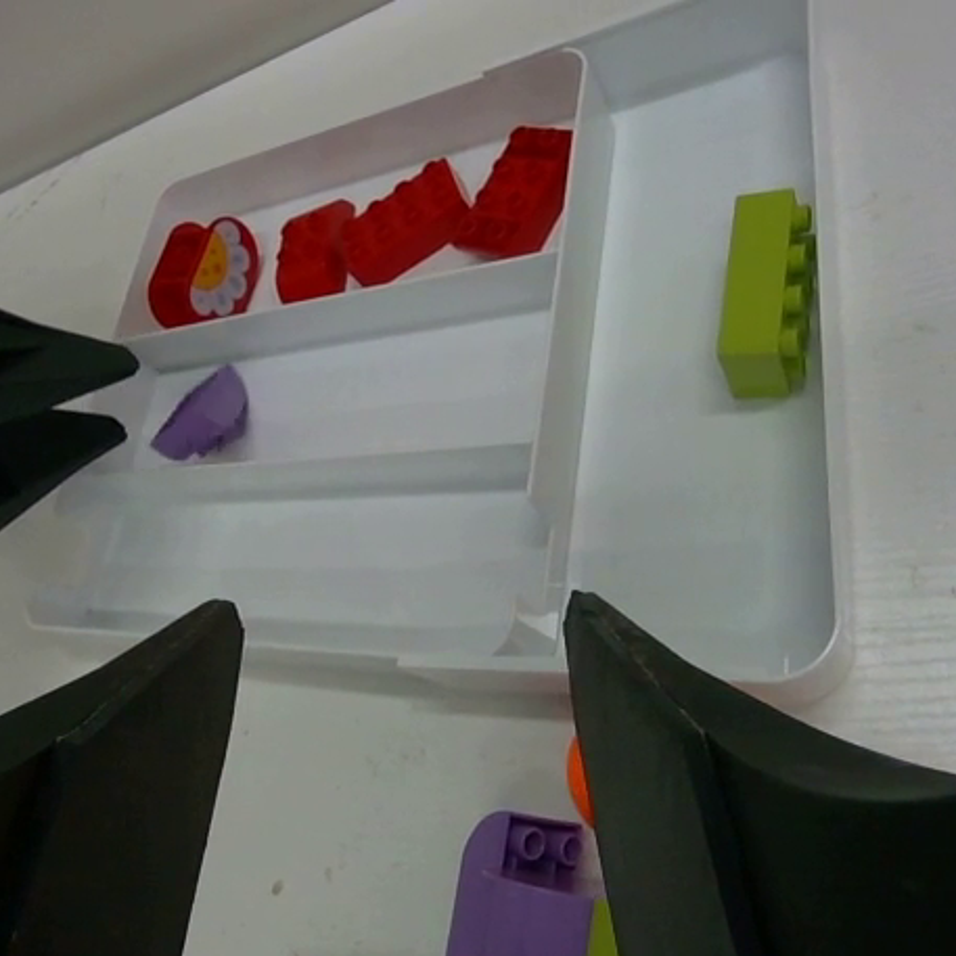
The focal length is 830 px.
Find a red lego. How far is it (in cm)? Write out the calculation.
Pixel: (513, 218)
Endpoints: (490, 256), (561, 130)
Apparent size = √((561 − 490)² + (256 − 130)²) = 145 px
Real size ≈ 6.3 cm
Distance from the camera = focal length × real size / apparent size = 830 × 6.3 / 145 = 36.1 cm
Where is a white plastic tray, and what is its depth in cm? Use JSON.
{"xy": [392, 528], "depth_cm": 34.7}
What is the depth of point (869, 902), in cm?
5.2
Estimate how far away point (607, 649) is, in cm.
11.5
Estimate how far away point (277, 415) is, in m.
0.409
